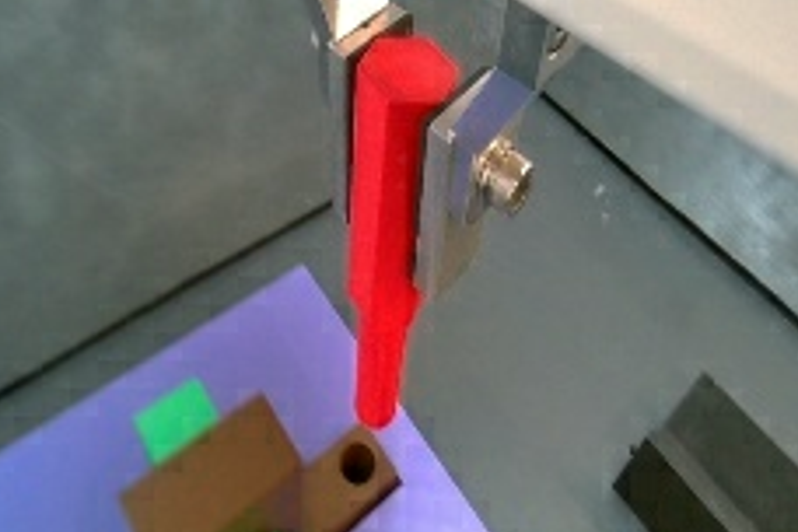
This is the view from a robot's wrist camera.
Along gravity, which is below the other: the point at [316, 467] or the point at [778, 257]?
point at [778, 257]
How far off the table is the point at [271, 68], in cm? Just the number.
8
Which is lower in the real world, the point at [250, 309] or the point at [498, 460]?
point at [498, 460]
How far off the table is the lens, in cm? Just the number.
32
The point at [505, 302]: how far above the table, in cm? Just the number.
0
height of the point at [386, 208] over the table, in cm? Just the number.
23
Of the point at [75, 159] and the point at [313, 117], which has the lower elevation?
point at [313, 117]
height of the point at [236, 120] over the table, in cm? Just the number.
6
